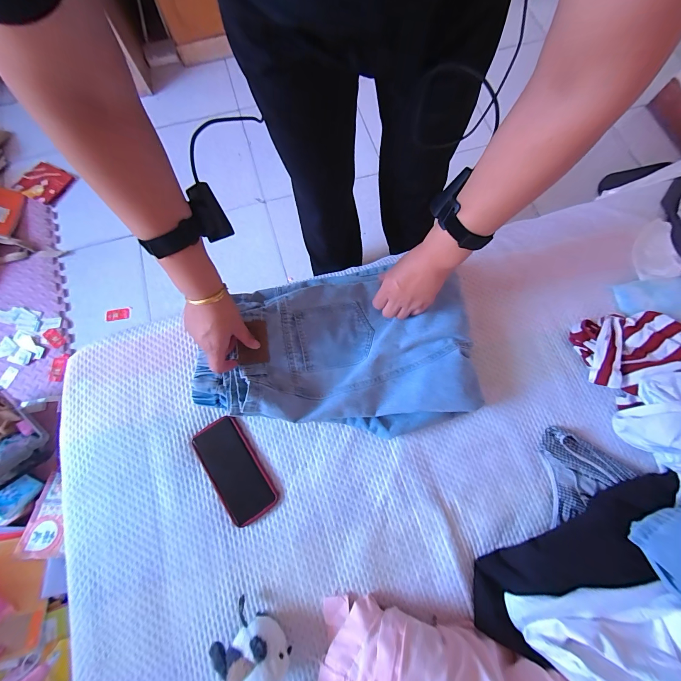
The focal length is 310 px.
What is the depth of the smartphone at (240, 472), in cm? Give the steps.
Edges: (209, 424), (261, 517)
Real span across the line of sight ≈ 17.8 cm
Span in pixels = √((261 - 209)² + (517 - 424)²) = 107 px
Distance = focal length · real span / span in pixels = 310 · 17.8 / 107 = 51.6 cm
